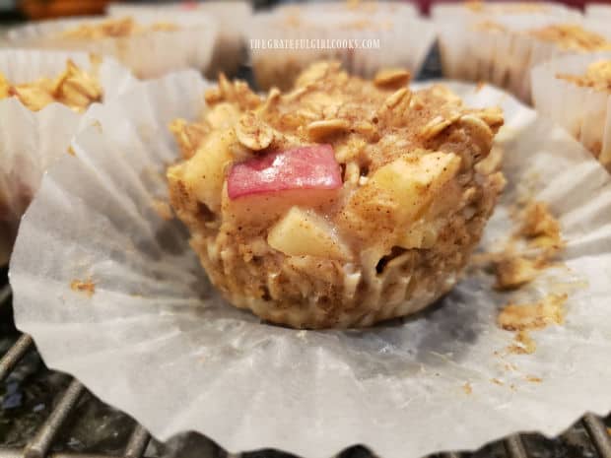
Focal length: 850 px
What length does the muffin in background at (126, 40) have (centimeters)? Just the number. 7.0
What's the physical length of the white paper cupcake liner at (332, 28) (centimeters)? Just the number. 6.5
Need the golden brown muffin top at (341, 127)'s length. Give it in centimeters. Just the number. 6.7
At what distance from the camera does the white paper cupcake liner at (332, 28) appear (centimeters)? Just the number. 32.3
